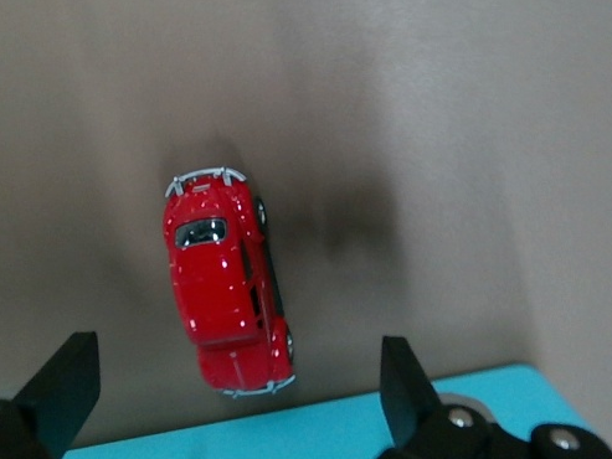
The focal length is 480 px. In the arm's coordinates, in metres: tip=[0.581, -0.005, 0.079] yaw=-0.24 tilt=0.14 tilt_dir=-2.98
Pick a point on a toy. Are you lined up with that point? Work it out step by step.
Toy: pixel (227, 295)
Where the gripper would land: (265, 289)
Offset right in the picture ≈ -0.014 m
Offset up in the picture ≈ 0.003 m
Picture right, in the arm's axes = (cos(yaw), sin(yaw)) = (cos(-0.24), sin(-0.24)) = (0.971, -0.238)
Picture up, in the arm's axes = (-sin(yaw), cos(yaw)) = (0.238, 0.971)
Move = offset right × picture right + offset up × picture up = -0.014 × (0.971, -0.238) + 0.003 × (0.238, 0.971) = (-0.013, 0.006) m
Goal = tip + move = (0.581, -0.005) + (-0.013, 0.006) = (0.568, 0.001) m
Distance to move = √((-0.013)² + 0.006²) = 0.014 m
Lined up (within 0.02 m)? 0.014 < 0.02, so yes
